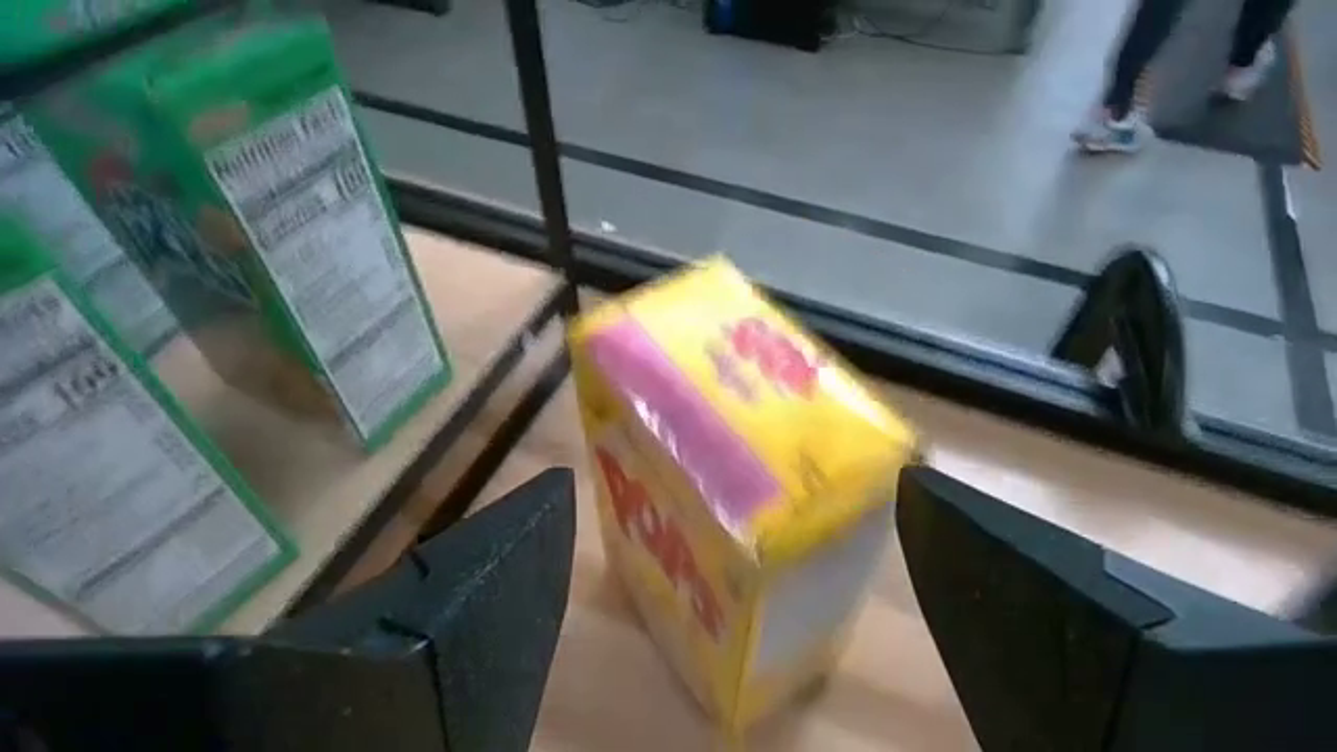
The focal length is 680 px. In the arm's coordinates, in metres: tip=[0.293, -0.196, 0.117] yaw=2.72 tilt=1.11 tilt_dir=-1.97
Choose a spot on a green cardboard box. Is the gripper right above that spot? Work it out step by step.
Green cardboard box: at (205, 136)
Going straight down, the gripper lands at: (741, 562)
Error right in the image ≈ -0.107 m
Error up in the image ≈ 0.067 m
Image right, in the arm's axes = (cos(yaw), sin(yaw)) = (cos(2.72), sin(2.72)) = (-0.912, 0.409)
Image up, in the arm's axes = (-sin(yaw), cos(yaw)) = (-0.409, -0.912)
Move = error right × image right + error up × image up = -0.107 × (-0.912, 0.409) + 0.067 × (-0.409, -0.912) = (0.070, -0.105) m
Target = tip + move = (0.293, -0.196) + (0.070, -0.105) = (0.363, -0.301) m
Length of the move = √(0.070² + (-0.105)²) = 0.126 m
Lined up (within 0.02 m)? 0.126 ≥ 0.02, so no
